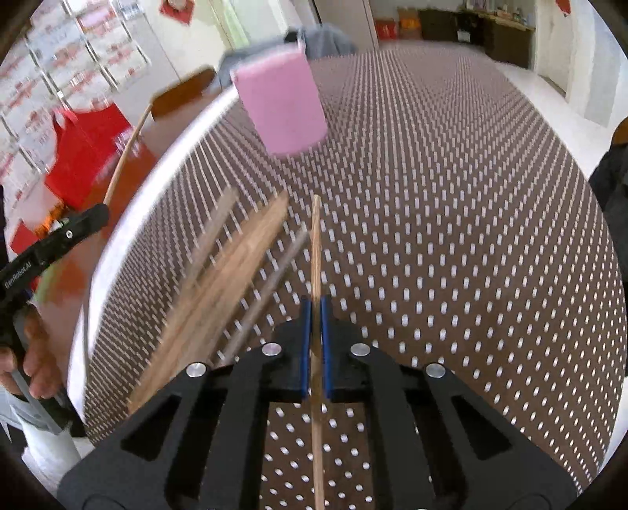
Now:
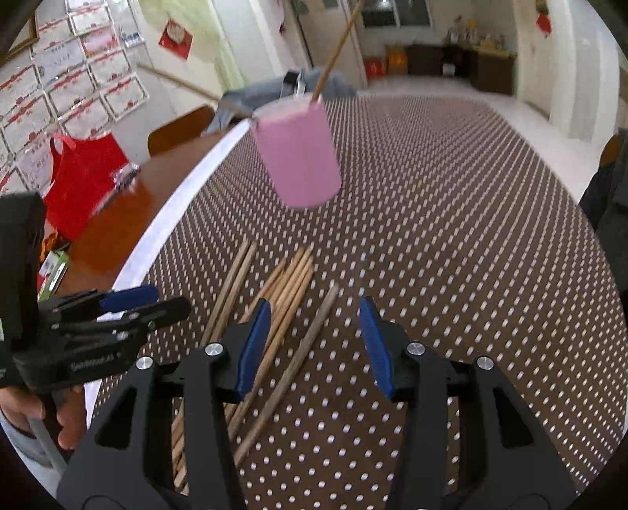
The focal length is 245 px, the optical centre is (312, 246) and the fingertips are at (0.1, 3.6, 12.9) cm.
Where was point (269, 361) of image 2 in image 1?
[237, 302]
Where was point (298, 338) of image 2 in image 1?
[266, 280]
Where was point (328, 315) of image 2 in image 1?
[295, 256]
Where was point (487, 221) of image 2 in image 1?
[487, 180]
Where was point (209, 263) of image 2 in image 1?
[195, 211]
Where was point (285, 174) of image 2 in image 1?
[268, 124]
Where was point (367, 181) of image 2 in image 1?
[357, 132]
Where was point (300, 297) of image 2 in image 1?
[271, 241]
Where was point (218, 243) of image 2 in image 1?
[205, 193]
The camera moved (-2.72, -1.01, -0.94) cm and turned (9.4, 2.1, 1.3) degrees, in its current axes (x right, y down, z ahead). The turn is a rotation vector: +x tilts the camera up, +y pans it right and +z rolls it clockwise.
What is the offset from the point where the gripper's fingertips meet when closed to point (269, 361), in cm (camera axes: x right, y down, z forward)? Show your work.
Match in image 1: (237, 302)
Lens distortion: small
Corrected for the turn = (237, 302) rotated by (-9.4, -2.1, -1.3) degrees = (225, 349)
Disparity in x = 225 - 269 = -44 px
Pixels from centre = 225 - 312 = -87 px
Depth = (focal length * move right - pixels from centre * move ahead) / disparity = (245 * (-2.72) - (-87) * (-0.94)) / (-44) = (-666.4 - 81.78) / (-44) = -748.18 / (-44) = 17.0 cm
Right of the camera ~ -3.3 cm
Down from the camera ~ 8.8 cm
Offset = (right, down, depth) - fingertips = (-3.3, 8.8, 17.0) - (0.1, 3.6, 12.9) = (-3.4, 5.2, 4.1) cm
Between the fingers? no
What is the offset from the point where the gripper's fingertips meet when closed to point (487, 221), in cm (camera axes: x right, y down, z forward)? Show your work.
Match in image 1: (487, 180)
Lens distortion: too large to triangulate
Depth by eye ~ 20.9 cm
Right of the camera ~ 18.4 cm
Down from the camera ~ -2.5 cm
Offset = (right, down, depth) - fingertips = (18.4, -2.5, 20.9) - (0.1, 3.6, 12.9) = (18.3, -6.1, 8.0) cm
Between the fingers? no
